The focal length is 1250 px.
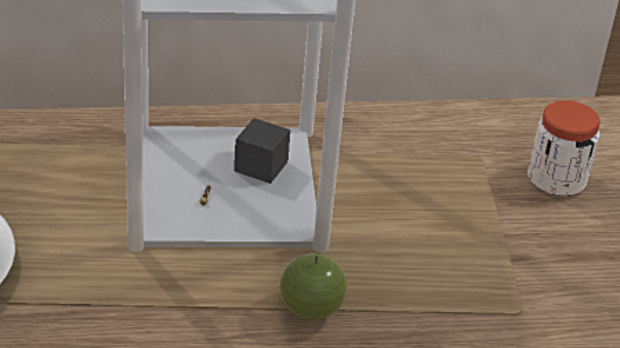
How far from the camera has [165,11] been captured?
1.227 metres

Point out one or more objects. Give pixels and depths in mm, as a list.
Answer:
- cube [261, 151]: 1485 mm

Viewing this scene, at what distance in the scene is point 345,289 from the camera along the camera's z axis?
4.359 ft

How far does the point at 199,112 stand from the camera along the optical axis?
1.634 m

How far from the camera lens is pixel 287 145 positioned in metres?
1.524

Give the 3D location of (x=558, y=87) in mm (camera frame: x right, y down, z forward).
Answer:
(406, -141, 2059)

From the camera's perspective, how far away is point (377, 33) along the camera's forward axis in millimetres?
1944

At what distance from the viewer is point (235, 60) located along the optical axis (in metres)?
1.938

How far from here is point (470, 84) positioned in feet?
6.663

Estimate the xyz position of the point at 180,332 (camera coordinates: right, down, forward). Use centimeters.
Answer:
(-13.8, 16.7, 131.9)

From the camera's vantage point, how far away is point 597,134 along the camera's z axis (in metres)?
1.516
